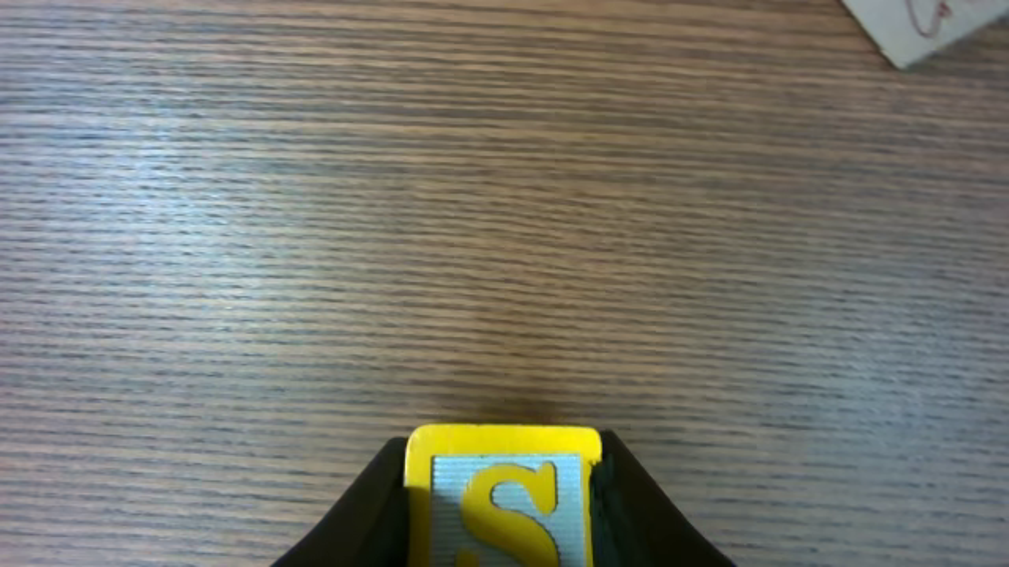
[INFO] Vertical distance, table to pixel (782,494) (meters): 0.000
